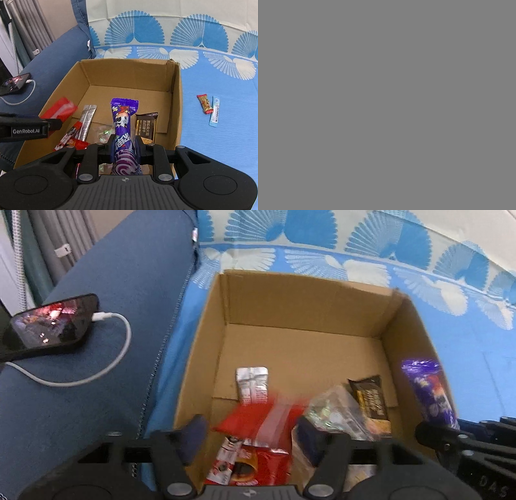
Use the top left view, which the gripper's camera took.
the brown bar at pixel (146, 128) camera distance (inches) = 11
the light blue sachet at pixel (214, 113) camera distance (inches) = 13
the blurred red packet at pixel (60, 110) ↔ the small red snack at pixel (204, 104) distance (inches) = 14
depth reading for the purple snack pack at pixel (124, 130) (inches) = 5
the blurred red packet at pixel (60, 110) range from camera (inches) = 8
the silver sachet at pixel (87, 121) / the purple snack pack at pixel (124, 130) distance (inches) = 9
which nearer the surface at (151, 3) or the surface at (55, 98) = surface at (55, 98)
